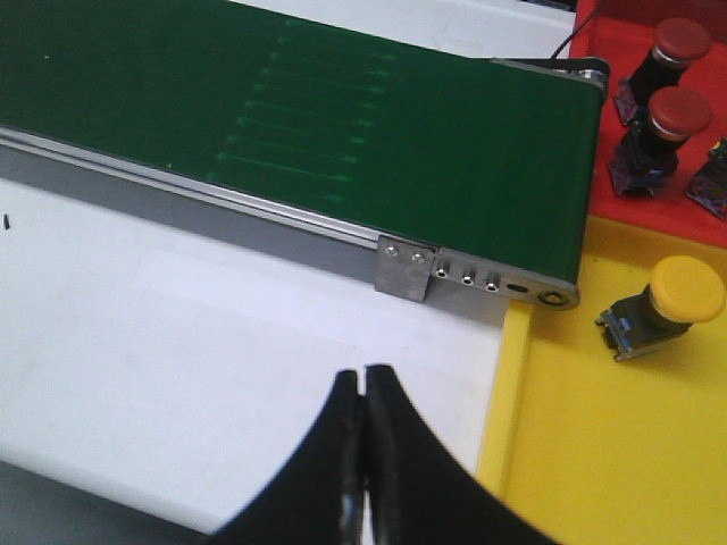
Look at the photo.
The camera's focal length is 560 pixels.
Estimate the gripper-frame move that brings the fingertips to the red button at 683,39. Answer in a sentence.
In the end effector's own frame, reaching the red button at 683,39 takes a move of 214 mm right, 77 mm up and 314 mm forward.
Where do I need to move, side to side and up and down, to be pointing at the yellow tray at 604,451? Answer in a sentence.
To line the gripper up with the yellow tray, it should move 138 mm right and 148 mm down.
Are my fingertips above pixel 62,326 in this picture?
No.
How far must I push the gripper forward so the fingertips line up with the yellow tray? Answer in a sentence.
In the gripper's forward direction, the gap from the tips to the yellow tray measures 170 mm.
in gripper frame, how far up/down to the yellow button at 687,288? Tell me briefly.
The gripper should go 46 mm down.
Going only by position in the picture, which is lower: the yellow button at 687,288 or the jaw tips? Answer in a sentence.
The jaw tips are lower in the picture.
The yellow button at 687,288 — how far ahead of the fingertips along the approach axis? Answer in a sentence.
Projected onto the approach axis, the distance from the fingertips to the yellow button at 687,288 comes to 172 mm.
